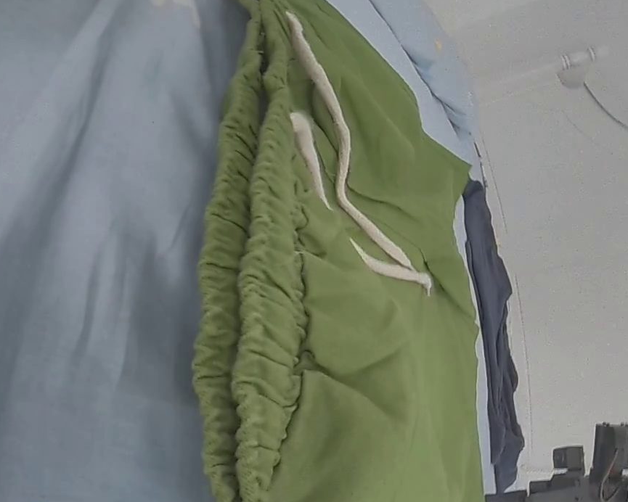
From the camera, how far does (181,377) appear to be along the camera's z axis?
0.120m

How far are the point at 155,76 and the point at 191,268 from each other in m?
0.087

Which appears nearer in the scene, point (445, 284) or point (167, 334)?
point (167, 334)

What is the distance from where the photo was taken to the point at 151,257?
12.6 cm

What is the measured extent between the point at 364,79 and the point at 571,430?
962 mm

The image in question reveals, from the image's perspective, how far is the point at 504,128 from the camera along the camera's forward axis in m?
1.284

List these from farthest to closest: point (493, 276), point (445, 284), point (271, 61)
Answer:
point (493, 276) > point (445, 284) > point (271, 61)

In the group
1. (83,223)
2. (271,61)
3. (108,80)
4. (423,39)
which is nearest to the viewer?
(83,223)

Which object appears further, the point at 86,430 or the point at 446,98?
the point at 446,98

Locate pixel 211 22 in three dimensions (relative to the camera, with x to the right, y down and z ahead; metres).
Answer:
(-0.052, -0.133, 0.203)

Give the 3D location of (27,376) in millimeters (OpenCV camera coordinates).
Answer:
(-75, 29, 77)

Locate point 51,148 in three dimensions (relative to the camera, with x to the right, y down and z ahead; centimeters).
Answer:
(-8.0, -3.7, 10.4)

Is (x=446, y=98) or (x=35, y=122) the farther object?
(x=446, y=98)

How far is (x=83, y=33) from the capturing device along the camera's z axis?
12.5 centimetres

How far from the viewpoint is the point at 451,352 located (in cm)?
38.8

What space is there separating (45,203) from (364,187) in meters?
0.215

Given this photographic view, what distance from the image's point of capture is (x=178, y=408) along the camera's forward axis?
11.4 cm

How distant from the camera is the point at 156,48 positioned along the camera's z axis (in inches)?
6.22

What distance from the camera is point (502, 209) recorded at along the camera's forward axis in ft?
3.844

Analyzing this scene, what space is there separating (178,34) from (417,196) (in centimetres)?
22.3

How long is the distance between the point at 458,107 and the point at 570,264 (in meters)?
0.513

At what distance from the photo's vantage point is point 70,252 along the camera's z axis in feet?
0.331

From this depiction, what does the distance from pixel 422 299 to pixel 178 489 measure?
0.274 m
